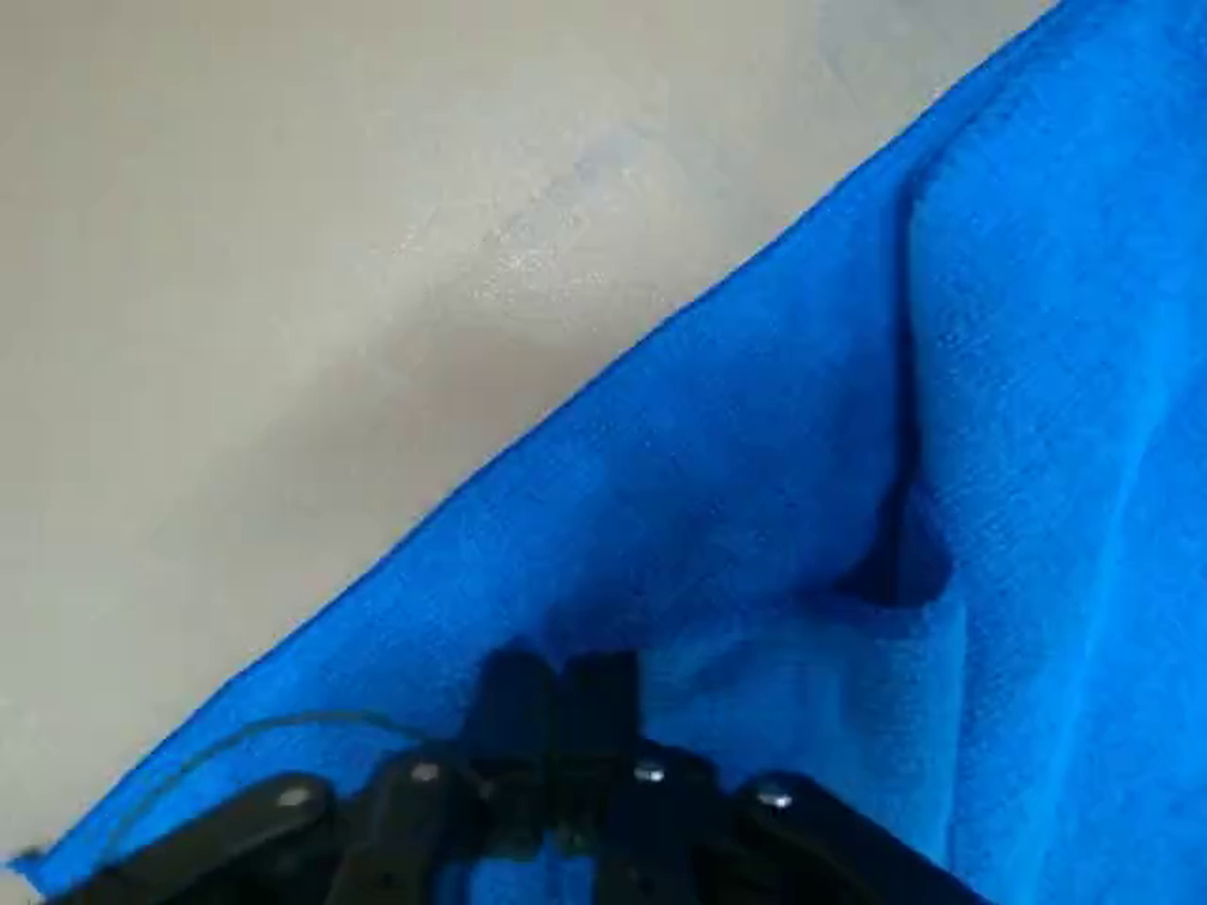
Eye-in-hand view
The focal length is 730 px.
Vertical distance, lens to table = 16.8 cm
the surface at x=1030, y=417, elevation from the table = 2.1 cm
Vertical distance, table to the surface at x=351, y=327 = 0.0 cm
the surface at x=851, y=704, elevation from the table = 1.9 cm
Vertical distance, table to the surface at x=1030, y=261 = 1.7 cm
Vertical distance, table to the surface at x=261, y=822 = 8.1 cm
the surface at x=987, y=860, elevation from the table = 2.2 cm
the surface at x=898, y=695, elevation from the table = 2.6 cm
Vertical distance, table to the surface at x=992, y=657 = 2.4 cm
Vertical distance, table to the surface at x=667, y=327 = 0.0 cm
